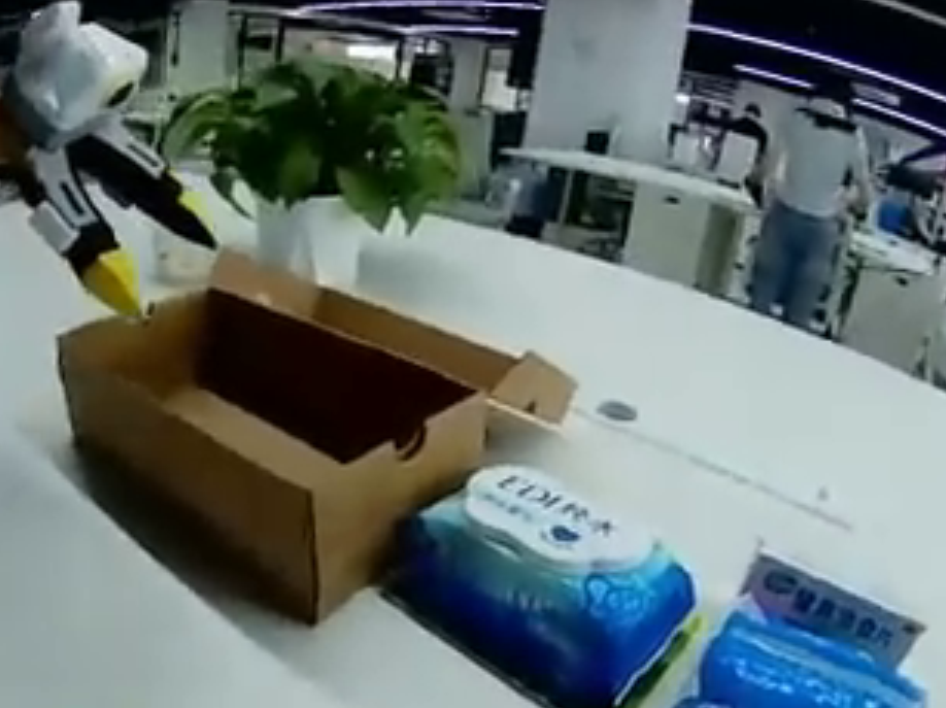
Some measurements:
**Question:** Is the breadth of the blue tissue pack seen at (x=548, y=588) smaller than 42 mm?
a) No b) Yes
**Answer:** a

**Question:** In the real world, how long is the blue tissue pack seen at (x=548, y=588)?
a) 150 mm b) 648 mm c) 311 mm
**Answer:** a

**Question:** what is distance of the plant seen at (x=307, y=128) to the camera
a) 409 mm b) 689 mm
**Answer:** b

**Question:** Please report the distance between the lens and the box seen at (x=295, y=412).
a) 719 mm b) 508 mm c) 358 mm
**Answer:** b

